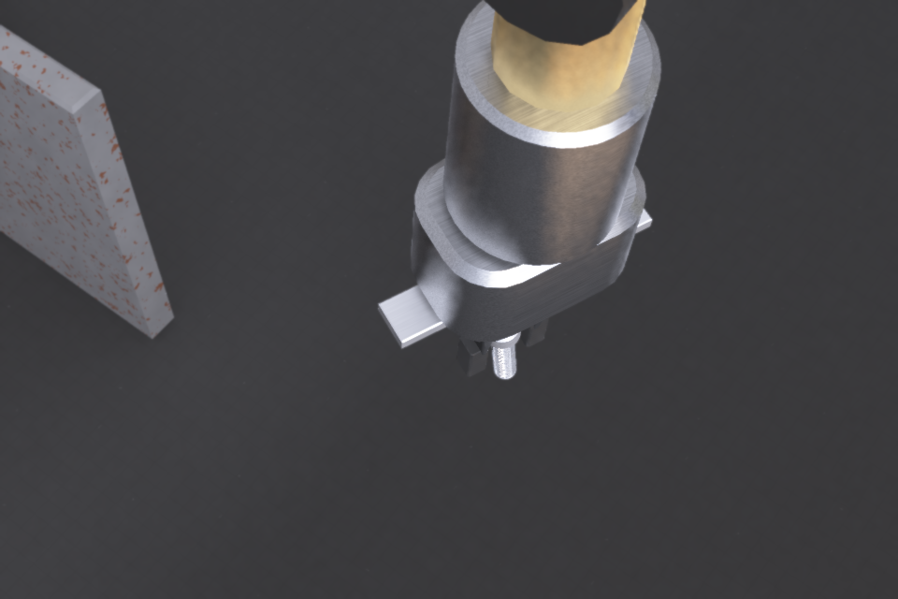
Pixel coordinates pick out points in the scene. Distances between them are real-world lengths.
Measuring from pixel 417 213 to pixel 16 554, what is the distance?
1.155 meters

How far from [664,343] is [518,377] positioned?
0.548 ft

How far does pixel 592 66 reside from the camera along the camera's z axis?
420 millimetres

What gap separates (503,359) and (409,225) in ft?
3.711

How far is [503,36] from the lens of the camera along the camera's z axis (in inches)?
16.73

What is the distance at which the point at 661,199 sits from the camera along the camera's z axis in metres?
1.771

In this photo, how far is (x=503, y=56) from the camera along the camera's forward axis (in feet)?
1.416

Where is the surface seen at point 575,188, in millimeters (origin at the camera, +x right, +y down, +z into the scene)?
(38, -34, 458)

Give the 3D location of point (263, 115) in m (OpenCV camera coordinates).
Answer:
(-0.227, -0.224, 1.847)

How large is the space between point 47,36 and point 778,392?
3.316 feet

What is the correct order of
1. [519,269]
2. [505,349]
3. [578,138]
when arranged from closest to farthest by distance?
[578,138]
[519,269]
[505,349]

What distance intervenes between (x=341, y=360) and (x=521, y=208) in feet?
3.953

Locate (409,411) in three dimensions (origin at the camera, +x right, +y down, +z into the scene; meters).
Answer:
(-0.043, 0.120, 1.628)

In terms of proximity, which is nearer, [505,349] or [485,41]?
[485,41]

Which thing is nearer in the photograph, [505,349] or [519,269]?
[519,269]

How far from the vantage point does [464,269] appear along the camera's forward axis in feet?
1.655

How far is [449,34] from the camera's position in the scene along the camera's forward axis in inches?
75.30

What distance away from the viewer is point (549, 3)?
0.380 m

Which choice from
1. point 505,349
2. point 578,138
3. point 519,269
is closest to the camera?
point 578,138

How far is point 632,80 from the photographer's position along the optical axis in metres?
0.444

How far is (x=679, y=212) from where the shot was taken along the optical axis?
1761 mm

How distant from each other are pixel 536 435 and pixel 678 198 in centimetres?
35.5

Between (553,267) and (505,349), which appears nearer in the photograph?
(553,267)
